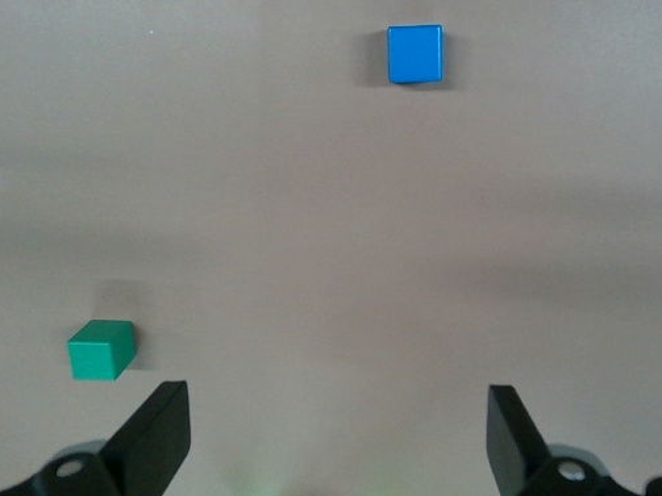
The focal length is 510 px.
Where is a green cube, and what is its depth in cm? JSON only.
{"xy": [100, 349], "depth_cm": 55.5}
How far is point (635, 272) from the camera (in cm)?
57.6
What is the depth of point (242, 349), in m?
0.61
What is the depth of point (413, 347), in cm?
60.6
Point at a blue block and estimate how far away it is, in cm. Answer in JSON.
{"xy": [416, 46], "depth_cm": 45.9}
